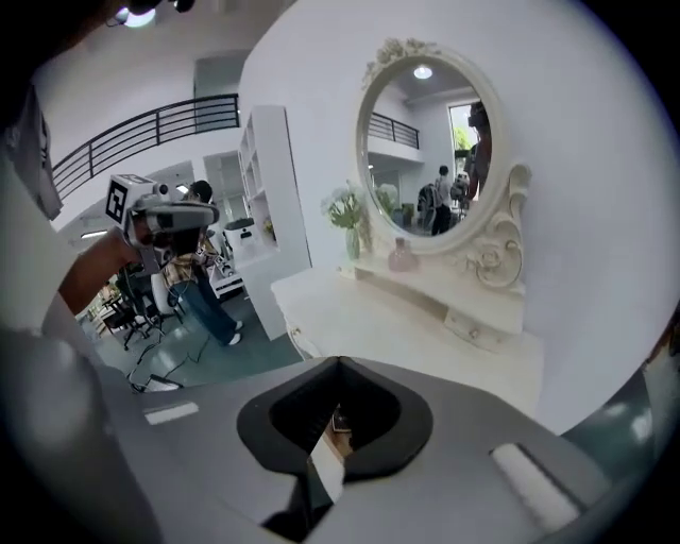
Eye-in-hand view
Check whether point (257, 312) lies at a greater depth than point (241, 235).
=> No.
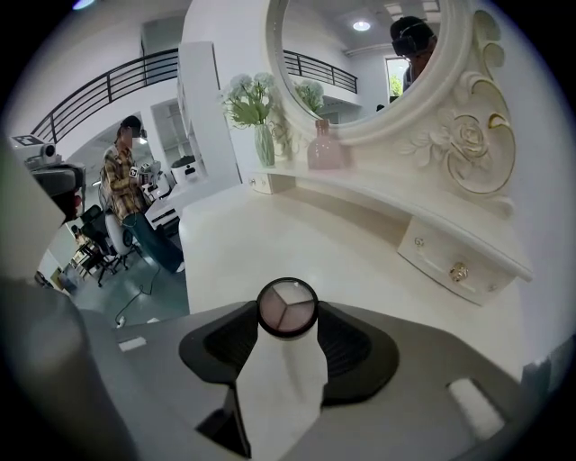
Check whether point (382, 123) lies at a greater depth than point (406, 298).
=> Yes.
